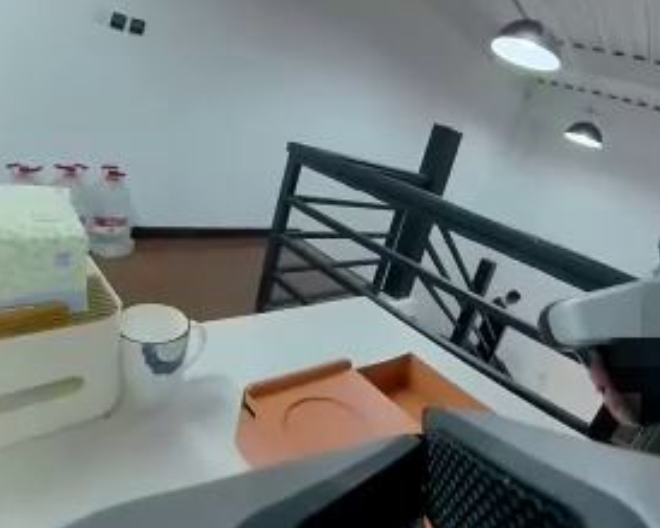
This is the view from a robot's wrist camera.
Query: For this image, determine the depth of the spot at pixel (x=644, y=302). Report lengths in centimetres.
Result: 14.8 centimetres
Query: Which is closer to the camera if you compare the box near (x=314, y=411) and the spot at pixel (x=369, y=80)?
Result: the box near (x=314, y=411)
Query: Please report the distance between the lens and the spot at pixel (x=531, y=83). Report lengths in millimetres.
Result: 4054 millimetres
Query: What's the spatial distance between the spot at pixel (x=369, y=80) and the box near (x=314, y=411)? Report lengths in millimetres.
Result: 3207 millimetres
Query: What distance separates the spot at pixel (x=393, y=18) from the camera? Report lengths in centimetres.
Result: 284.3 centimetres
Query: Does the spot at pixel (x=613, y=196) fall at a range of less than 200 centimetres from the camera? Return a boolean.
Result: false
